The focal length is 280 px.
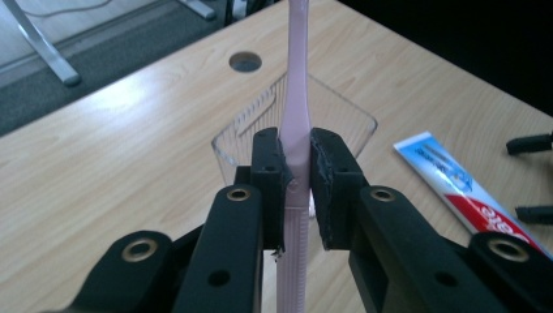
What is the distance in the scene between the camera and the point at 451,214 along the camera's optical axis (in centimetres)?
31.1

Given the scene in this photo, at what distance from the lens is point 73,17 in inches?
55.14

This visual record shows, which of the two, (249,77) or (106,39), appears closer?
(249,77)

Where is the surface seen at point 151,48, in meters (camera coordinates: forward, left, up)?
(1.324, 0.586, 0.507)

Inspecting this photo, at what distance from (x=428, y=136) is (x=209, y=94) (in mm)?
289

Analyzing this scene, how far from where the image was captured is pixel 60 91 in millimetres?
1147

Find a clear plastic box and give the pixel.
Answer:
(260, 119)

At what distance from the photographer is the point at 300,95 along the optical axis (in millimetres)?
96

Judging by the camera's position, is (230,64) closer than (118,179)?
No

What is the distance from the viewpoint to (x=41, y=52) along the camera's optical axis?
1.211 metres

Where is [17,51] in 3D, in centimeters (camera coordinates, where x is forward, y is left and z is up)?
(124.6, 114.6, 46.6)

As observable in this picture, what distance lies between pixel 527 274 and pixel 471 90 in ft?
1.508

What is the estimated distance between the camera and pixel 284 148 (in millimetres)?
98

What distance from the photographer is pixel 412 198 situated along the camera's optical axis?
318mm

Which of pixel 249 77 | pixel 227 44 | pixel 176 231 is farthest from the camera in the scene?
pixel 227 44

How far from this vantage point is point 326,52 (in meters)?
0.446

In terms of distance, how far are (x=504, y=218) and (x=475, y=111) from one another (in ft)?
0.599

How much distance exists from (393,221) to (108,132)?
0.358 meters
